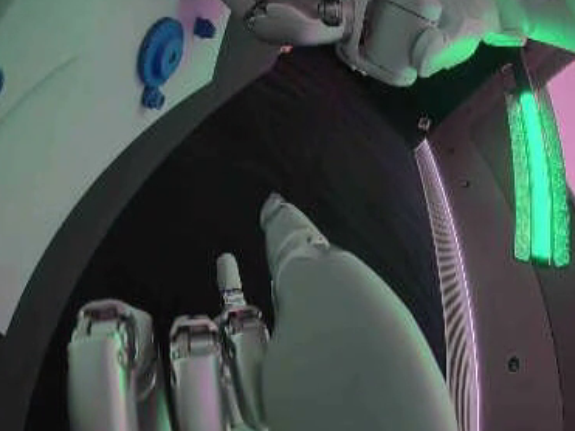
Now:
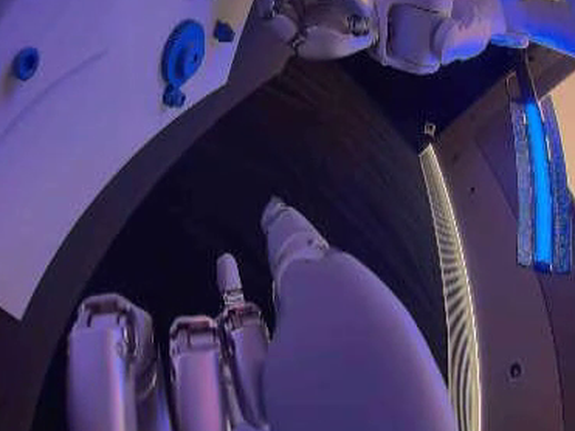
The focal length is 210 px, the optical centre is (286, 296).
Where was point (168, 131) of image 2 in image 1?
[150, 133]
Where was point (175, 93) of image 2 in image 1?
[155, 94]
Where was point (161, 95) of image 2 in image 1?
[140, 96]
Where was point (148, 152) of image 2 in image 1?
[129, 156]
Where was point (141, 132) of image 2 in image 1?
[120, 136]
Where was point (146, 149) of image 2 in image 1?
[127, 153]
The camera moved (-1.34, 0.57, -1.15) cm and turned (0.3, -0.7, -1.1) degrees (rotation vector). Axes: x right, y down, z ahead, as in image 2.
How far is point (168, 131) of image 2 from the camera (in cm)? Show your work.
Match in image 1: (150, 133)
Lens distortion: too large to triangulate
Estimated depth ≈ 22.9 cm
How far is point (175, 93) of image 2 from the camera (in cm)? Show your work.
Match in image 1: (155, 94)
Lens distortion: too large to triangulate
Estimated depth ≈ 16.9 cm
